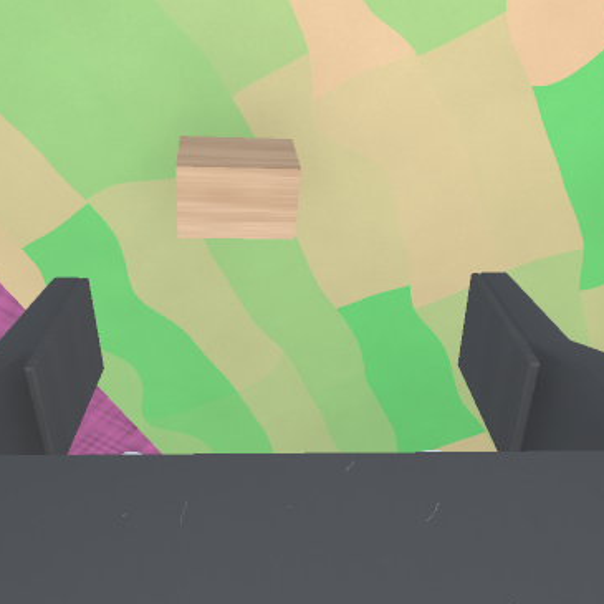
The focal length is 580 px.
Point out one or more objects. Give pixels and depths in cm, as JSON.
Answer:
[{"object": "block", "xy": [237, 187], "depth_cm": 14.9}]

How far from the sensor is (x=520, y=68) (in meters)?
0.16

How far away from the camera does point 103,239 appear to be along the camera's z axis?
177mm

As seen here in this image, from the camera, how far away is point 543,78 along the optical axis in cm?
16.4

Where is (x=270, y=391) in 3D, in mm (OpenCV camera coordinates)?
(-12, 34, 226)

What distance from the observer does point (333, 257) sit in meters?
0.19

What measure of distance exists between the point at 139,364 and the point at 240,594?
0.17 meters

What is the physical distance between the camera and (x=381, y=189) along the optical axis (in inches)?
7.05

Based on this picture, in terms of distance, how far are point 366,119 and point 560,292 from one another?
10.0cm

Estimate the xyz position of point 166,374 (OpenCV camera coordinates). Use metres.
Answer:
(-0.050, 0.026, 0.214)

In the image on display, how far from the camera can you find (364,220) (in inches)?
7.29

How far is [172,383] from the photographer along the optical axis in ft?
0.71

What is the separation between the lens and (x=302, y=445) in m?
0.25

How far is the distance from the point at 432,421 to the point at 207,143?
151 millimetres
